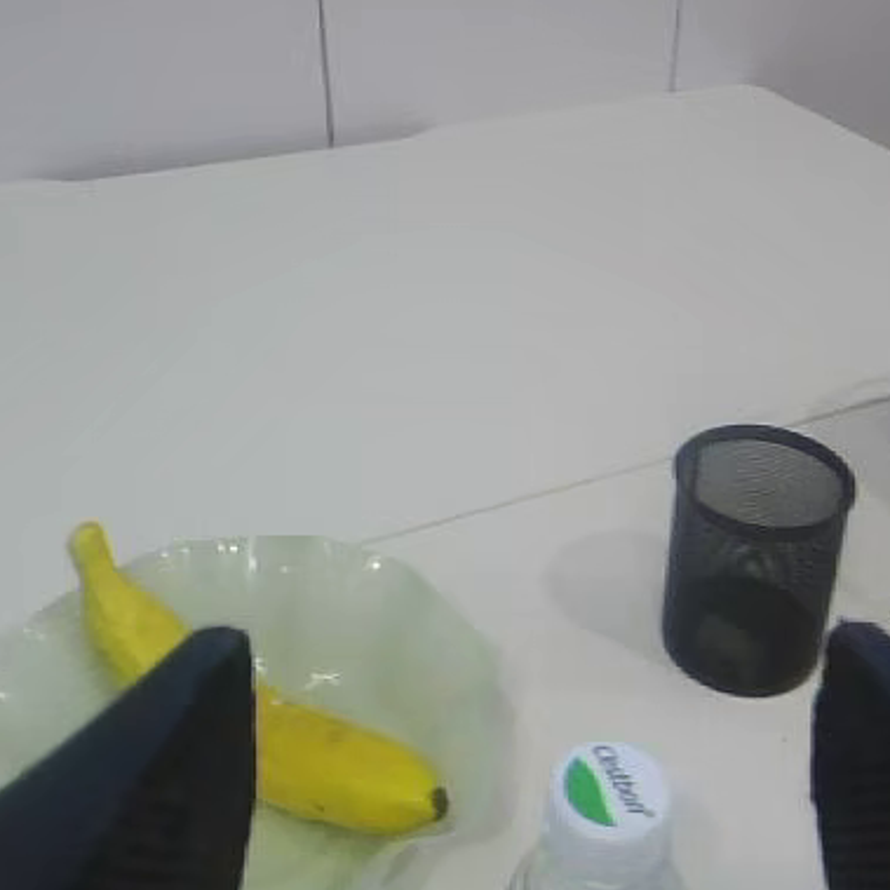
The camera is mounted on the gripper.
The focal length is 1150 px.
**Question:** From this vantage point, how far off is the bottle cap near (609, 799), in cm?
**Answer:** 29.1

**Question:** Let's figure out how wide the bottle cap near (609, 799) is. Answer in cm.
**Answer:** 3.0

